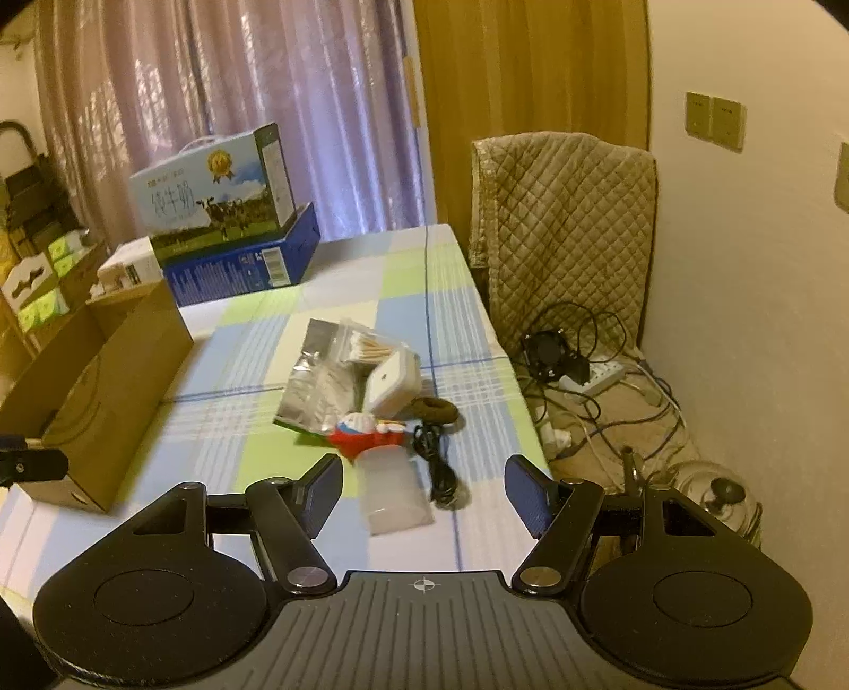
width across the white container at pixel (393, 501) (centimetres) = 5.5
length of the white container at pixel (393, 501) (centimetres) = 7.9
the white container at pixel (393, 501) depth value (centimetres) = 33.7
